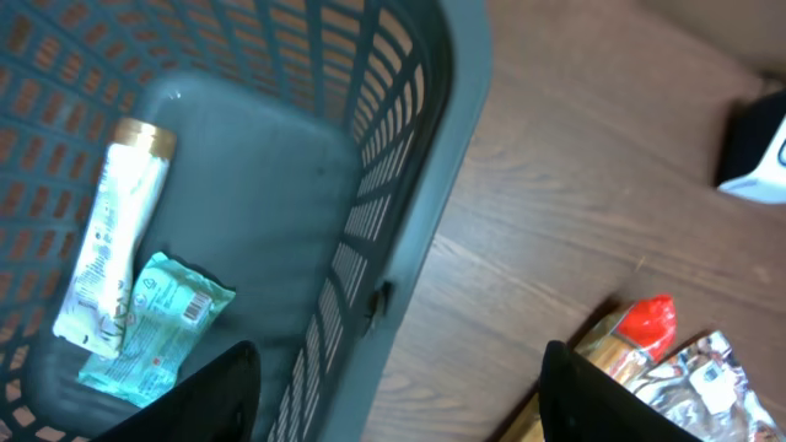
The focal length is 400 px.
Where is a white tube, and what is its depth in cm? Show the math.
Location: (93, 308)
Edges: (84, 348), (152, 126)
Size in the image = √((152 - 84)² + (348 - 126)²) = 232 px
Real size ≈ 21.1 cm
Distance = focal length × real size / size in the image = 400 × 21.1 / 232 = 36.4 cm
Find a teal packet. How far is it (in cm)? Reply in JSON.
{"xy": [178, 300], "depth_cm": 37.1}
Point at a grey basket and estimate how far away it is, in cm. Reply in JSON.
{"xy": [315, 93], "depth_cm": 34.9}
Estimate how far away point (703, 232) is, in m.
0.497
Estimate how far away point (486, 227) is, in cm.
46.3
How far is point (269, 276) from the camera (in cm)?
40.4
